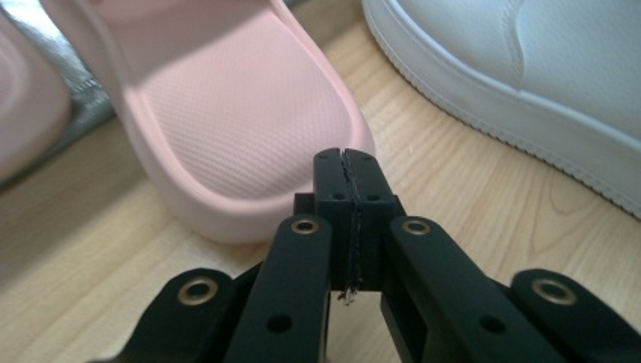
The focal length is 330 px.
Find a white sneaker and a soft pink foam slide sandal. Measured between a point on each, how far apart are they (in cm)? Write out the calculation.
White sneaker: pixel (526, 65), depth ≈ 14.9 cm
Soft pink foam slide sandal: pixel (232, 100), depth ≈ 13.2 cm
Offset across the image ≈ 13.2 cm
Depth offset = 14.9 − 13.2 = 1.7 cm
Total distance = √(offset across the image² + depth offset²) = √(13.2² + 1.7²) = 13.3 cm
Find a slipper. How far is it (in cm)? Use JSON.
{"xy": [34, 94], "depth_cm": 13.4}
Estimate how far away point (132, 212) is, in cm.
14.9
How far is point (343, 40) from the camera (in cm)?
21.3
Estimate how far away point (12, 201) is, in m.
0.15
